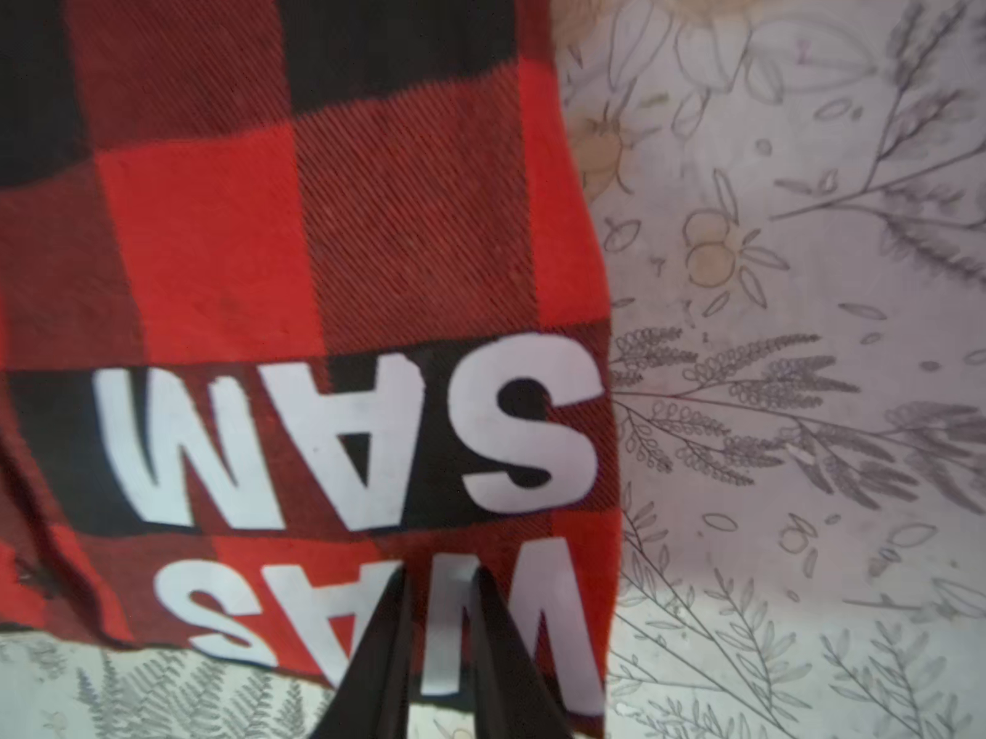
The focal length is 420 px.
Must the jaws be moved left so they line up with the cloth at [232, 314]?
Yes

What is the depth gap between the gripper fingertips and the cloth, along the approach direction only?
15 mm

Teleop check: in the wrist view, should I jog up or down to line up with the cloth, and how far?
59 mm up

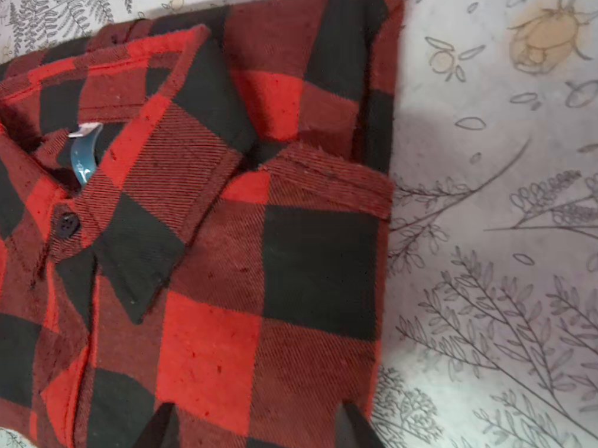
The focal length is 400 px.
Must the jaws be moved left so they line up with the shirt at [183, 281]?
Yes

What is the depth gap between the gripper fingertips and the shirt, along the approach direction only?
66 mm

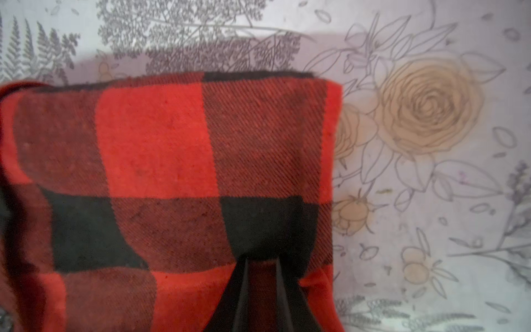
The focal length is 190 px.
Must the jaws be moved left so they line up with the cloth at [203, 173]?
Yes

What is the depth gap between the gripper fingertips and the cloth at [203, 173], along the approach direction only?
12 mm

